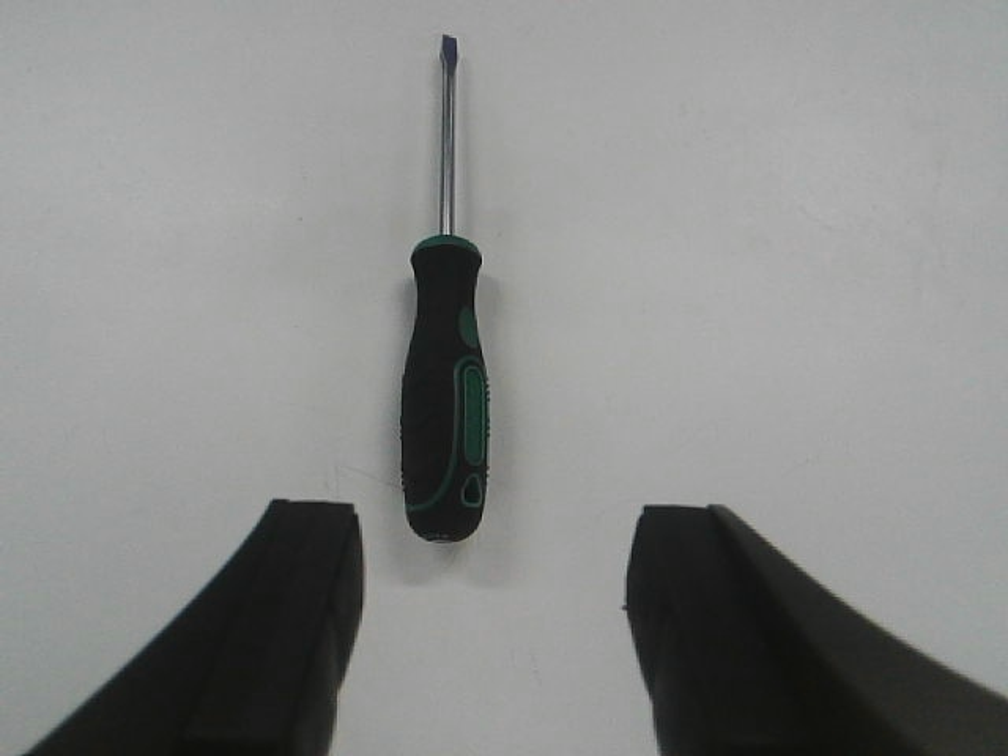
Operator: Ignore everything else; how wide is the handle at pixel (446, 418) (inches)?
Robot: 1.1
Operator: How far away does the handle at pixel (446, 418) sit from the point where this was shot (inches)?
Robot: 10.2
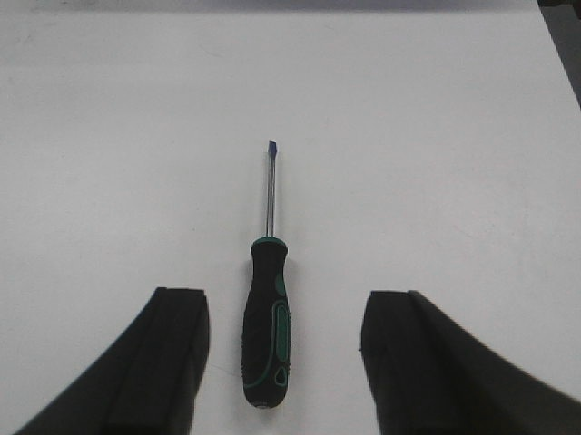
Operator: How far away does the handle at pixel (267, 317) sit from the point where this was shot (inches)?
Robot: 11.1
